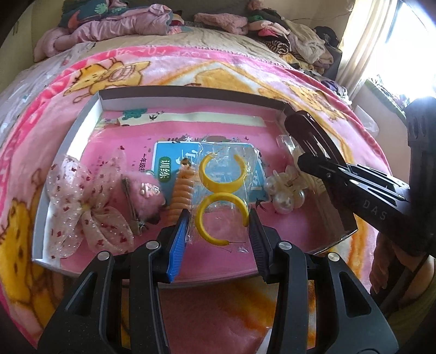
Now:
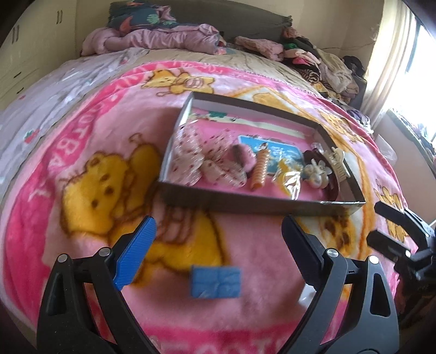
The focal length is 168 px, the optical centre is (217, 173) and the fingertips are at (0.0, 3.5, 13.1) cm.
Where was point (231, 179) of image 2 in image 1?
[114, 245]
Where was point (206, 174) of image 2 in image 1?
[86, 235]
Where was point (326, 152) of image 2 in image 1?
[298, 146]
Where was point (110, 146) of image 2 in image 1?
[20, 190]
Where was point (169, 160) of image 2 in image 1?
[48, 218]
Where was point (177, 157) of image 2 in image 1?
[55, 212]
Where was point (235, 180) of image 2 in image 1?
[122, 244]
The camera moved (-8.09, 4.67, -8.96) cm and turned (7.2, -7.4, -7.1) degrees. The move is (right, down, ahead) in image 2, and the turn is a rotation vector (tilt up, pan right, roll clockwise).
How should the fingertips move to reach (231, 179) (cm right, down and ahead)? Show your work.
Same point in image 1: (114, 245)
Lens distortion: too large to triangulate
Depth by eye: about 18.4 cm
Right of the camera = (x - centre x) * depth / focal length = (231 - 217) * 18.4 / 168 = 1.5 cm
Down from the camera = (y - centre y) * depth / focal length = (179 - 173) * 18.4 / 168 = 0.7 cm
Offset = (right, down, depth) - fingertips = (1.5, 0.7, 18.4) - (0.0, 3.5, 13.1) = (1.5, -2.8, 5.3) cm
Between the fingers? no
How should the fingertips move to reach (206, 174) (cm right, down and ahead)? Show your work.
Same point in image 1: (86, 235)
Lens distortion: too large to triangulate
Depth by eye: about 18.8 cm
Right of the camera = (x - centre x) * depth / focal length = (206 - 217) * 18.8 / 168 = -1.2 cm
Down from the camera = (y - centre y) * depth / focal length = (174 - 173) * 18.8 / 168 = 0.1 cm
Offset = (right, down, depth) - fingertips = (-1.2, 0.1, 18.8) - (0.0, 3.5, 13.1) = (-1.2, -3.4, 5.7) cm
Between the fingers? no
